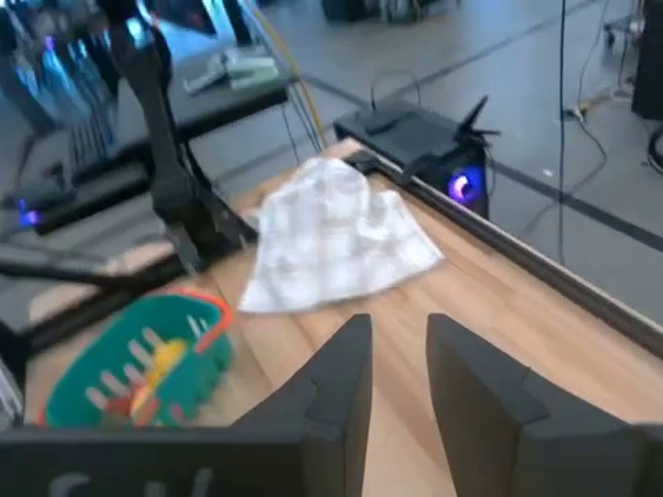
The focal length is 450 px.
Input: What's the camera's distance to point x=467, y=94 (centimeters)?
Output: 297.1
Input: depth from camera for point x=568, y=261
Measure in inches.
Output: 65.6
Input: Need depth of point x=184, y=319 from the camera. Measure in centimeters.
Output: 68.8
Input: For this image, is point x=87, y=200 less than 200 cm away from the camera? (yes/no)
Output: Yes
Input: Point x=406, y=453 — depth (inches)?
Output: 19.3
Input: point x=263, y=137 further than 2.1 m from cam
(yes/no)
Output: Yes
